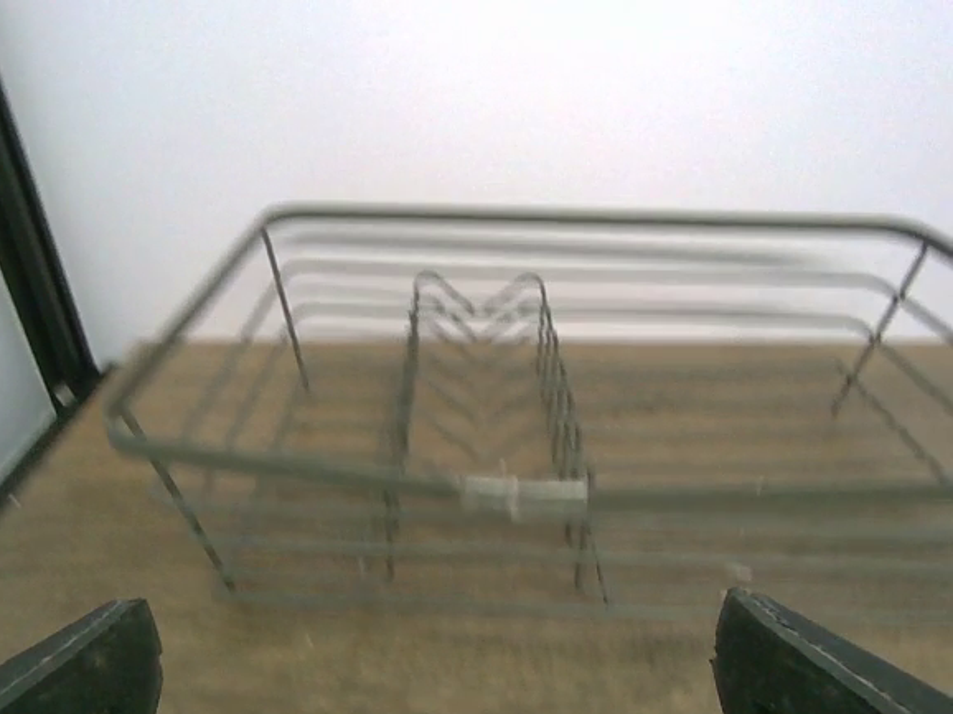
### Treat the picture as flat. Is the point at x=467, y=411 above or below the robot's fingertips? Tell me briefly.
The point at x=467, y=411 appears above the robot's fingertips in the picture.

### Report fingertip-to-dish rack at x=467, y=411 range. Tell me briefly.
13.2 inches in a straight line.

